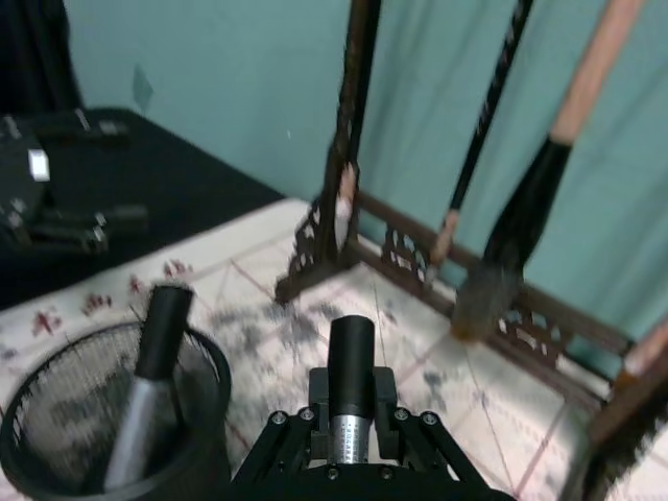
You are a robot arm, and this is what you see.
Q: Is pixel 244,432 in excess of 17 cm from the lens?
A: Yes.
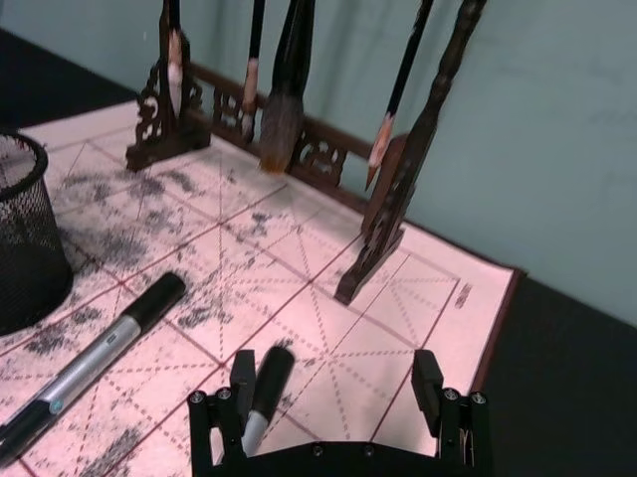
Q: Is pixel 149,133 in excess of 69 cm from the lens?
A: No.
